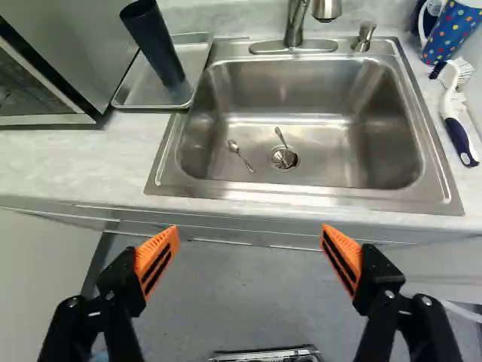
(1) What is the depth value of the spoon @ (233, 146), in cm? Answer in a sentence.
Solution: The estimated depth of the spoon @ (233, 146) from the camera is 66.1 centimeters.
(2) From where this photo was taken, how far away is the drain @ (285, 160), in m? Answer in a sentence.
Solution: In camera coordinates, the drain @ (285, 160) has a depth of 0.640 meters.
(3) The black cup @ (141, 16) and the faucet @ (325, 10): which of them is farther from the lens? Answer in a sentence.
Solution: When the black cup @ (141, 16) and the faucet @ (325, 10) are compared by camera distance, the farther is the black cup.
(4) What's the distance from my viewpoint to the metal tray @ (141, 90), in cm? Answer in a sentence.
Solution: The distance from the camera to the metal tray @ (141, 90) is 52.4 centimeters.
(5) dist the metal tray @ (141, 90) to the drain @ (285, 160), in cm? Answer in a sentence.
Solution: As the crow flies, the metal tray @ (141, 90) to the drain @ (285, 160) is 49.7 centimeters.
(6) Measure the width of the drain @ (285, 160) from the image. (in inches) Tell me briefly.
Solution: The drain @ (285, 160) measures 4.0 inches across.
